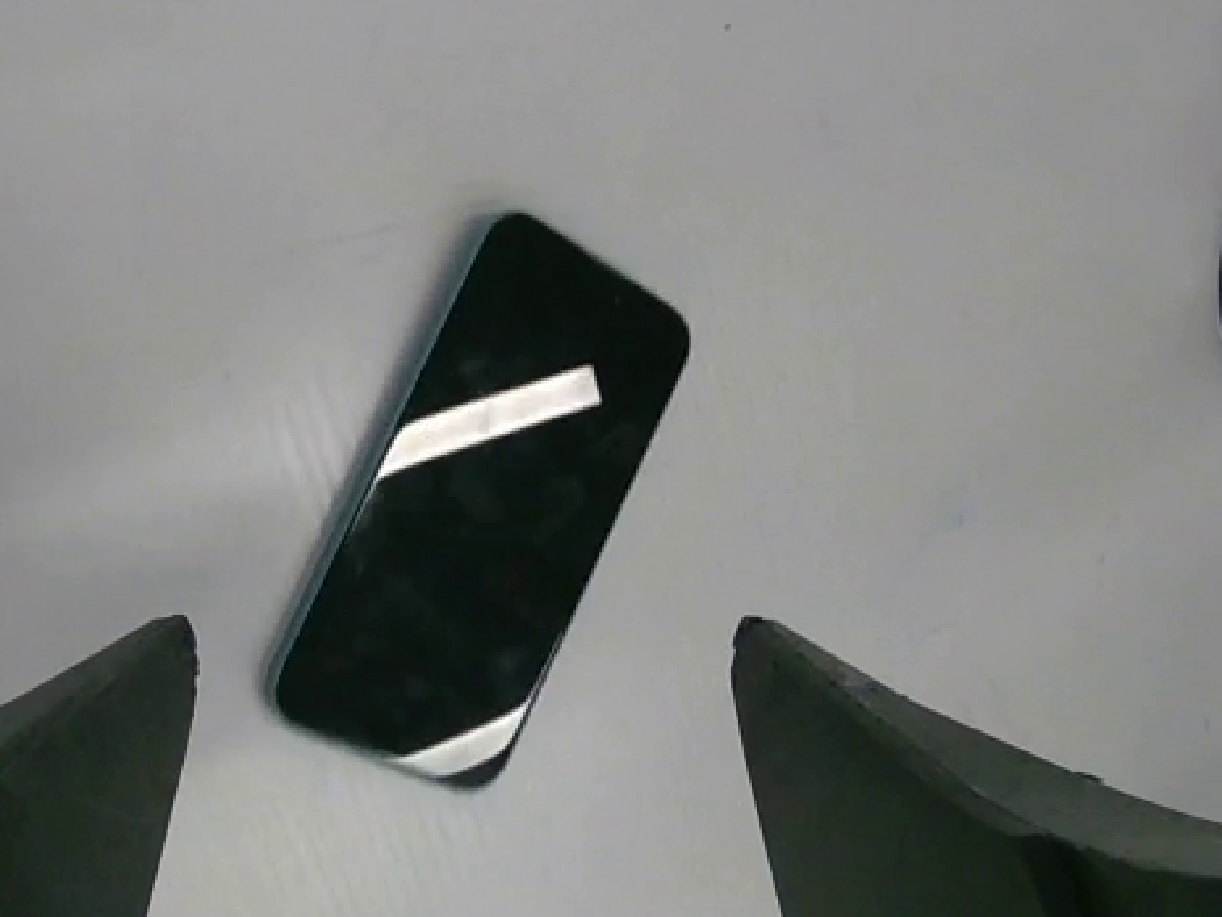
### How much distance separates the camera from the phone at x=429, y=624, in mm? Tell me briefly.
The z-distance from the camera to the phone at x=429, y=624 is 273 mm.

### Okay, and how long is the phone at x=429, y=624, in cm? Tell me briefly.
In real life, the phone at x=429, y=624 is about 14.6 cm long.

